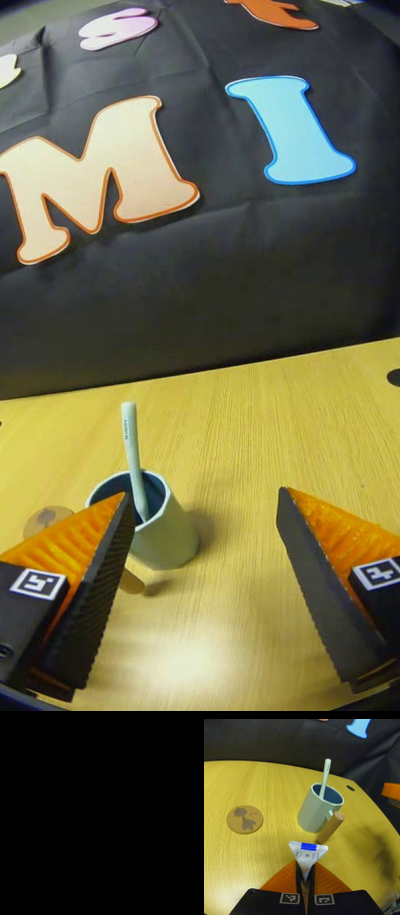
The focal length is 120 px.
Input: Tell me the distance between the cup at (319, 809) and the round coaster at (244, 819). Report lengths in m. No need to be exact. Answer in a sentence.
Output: Going straight from the cup at (319, 809) to the round coaster at (244, 819) covers 0.16 m.
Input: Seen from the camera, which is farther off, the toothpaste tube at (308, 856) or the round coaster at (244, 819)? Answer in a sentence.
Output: Of the toothpaste tube at (308, 856) and the round coaster at (244, 819), the one with the larger depth is the round coaster.
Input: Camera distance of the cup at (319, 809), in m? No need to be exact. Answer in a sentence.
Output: From the viewpoint of this photo, the cup at (319, 809) is 0.21 m away.
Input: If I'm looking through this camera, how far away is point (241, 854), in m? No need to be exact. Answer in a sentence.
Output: Point (241, 854) is at a depth of 0.17 m.
